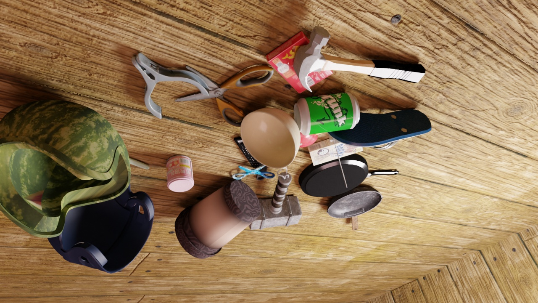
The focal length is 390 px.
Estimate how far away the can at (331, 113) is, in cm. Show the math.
Edges: (294, 117), (359, 109)
Actual size across the view ≈ 15.6 cm
Size in the image = √((359 - 294)² + (117 - 109)²) = 65 px
Depth = focal length · actual size / size in the image = 390 · 15.6 / 65 = 93.6 cm
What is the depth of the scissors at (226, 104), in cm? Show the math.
Edges: (186, 69), (274, 69)
Actual size across the view ≈ 19.0 cm
Size in the image = 274 - 186 = 88 px
Depth = focal length · actual size / size in the image = 390 · 19.0 / 88 = 84.2 cm
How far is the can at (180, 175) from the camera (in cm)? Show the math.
Edges: (180, 155), (180, 192)
Actual size across the view ≈ 9.8 cm
Size in the image = 192 - 155 = 37 px
Depth = focal length · actual size / size in the image = 390 · 9.8 / 37 = 103.3 cm
